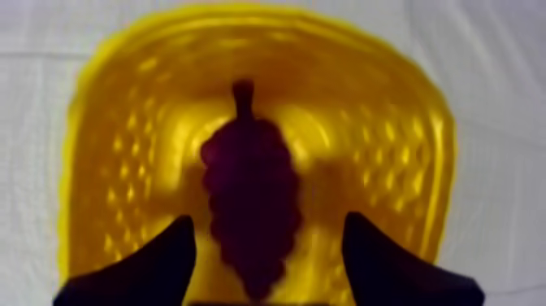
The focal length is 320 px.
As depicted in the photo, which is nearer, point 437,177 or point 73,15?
point 437,177

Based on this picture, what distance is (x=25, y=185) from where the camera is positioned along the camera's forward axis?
0.206m

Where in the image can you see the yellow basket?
[114, 163]

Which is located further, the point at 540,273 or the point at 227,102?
the point at 540,273

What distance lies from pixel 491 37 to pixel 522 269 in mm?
277

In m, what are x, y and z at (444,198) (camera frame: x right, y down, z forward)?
(0.090, 0.024, 0.156)

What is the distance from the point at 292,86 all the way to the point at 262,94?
0.024m

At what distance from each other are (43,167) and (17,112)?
57 mm

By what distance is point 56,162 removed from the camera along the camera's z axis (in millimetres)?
211

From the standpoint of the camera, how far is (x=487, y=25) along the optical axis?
0.888 ft

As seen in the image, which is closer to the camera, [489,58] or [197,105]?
[197,105]

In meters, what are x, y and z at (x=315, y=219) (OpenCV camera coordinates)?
(0.026, 0.050, 0.239)

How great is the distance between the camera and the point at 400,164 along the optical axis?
18.7cm

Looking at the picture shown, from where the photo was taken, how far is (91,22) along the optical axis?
21.2cm

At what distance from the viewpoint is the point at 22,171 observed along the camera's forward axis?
205 mm

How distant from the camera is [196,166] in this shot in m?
0.221

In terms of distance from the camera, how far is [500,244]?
276 millimetres
